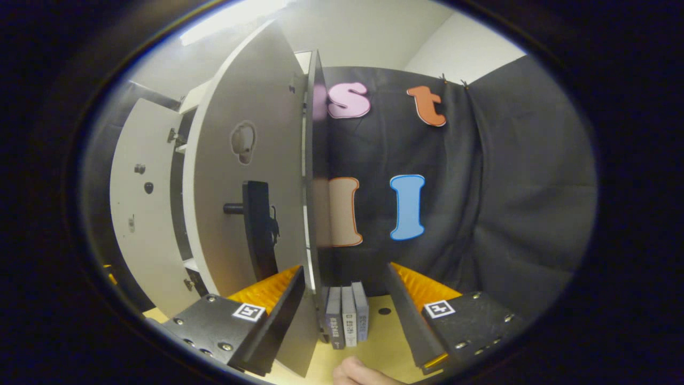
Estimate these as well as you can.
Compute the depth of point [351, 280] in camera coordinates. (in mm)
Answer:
697
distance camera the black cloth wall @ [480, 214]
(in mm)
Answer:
655
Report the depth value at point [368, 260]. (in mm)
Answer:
695
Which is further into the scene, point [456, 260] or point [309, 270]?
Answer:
point [456, 260]
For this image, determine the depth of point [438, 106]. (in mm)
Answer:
663
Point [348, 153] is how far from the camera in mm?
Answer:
669
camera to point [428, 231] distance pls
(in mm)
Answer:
693
